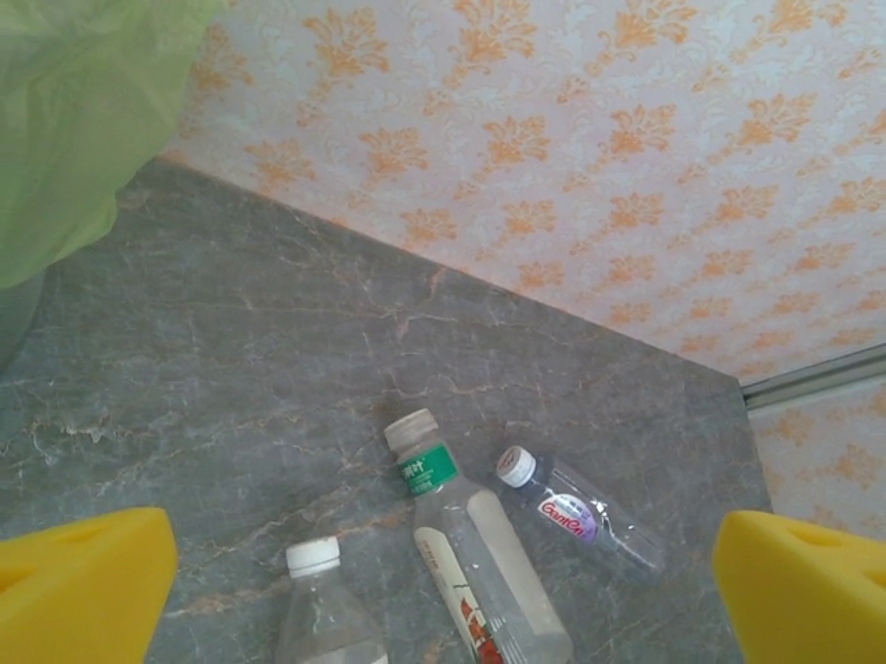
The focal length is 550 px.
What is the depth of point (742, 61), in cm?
35.7
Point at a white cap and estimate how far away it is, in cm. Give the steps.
Pixel: (515, 466)
Opposite edges: (502, 480), (529, 453)
Size in pixels = sqrt((529 - 502)^2 + (480 - 453)^2) = 38 px
Actual size ≈ 3.2 cm
Distance = focal length * actual size / size in pixels = 550 * 3.2 / 38 = 46.3 cm
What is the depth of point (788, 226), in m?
0.506
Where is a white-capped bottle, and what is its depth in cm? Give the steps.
Pixel: (487, 581)
Opposite edges: (429, 568), (512, 526)
Size in pixels = sqrt((512 - 429)^2 + (568 - 526)^2) = 93 px
Actual size ≈ 6.7 cm
Distance = focal length * actual size / size in pixels = 550 * 6.7 / 93 = 39.6 cm
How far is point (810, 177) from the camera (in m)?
0.449
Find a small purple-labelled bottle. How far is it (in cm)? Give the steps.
Pixel: (555, 491)
Opposite edges: (568, 531), (599, 491)
Size in pixels = sqrt((599 - 568)^2 + (531 - 491)^2) = 51 px
Actual size ≈ 4.5 cm
Distance = focal length * actual size / size in pixels = 550 * 4.5 / 51 = 48.5 cm
